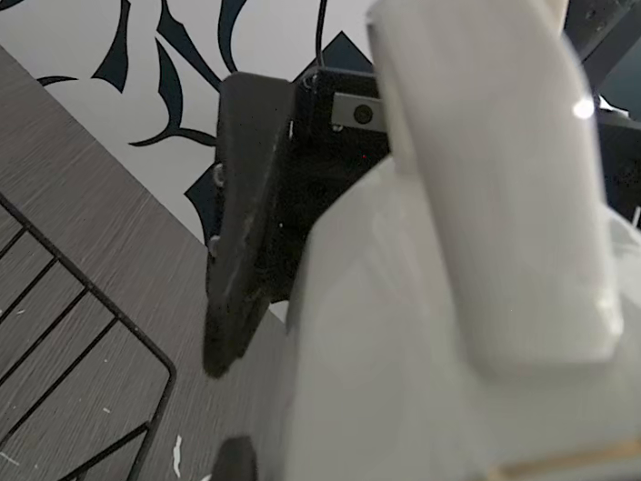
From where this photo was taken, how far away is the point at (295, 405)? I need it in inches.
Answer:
3.2 in
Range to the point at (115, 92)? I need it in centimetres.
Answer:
75.8 cm
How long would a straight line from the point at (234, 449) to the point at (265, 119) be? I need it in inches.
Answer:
3.3 in
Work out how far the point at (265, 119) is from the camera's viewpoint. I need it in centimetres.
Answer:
15.2 cm
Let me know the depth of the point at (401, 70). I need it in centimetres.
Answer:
7.7 cm
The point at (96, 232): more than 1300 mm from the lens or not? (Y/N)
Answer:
N
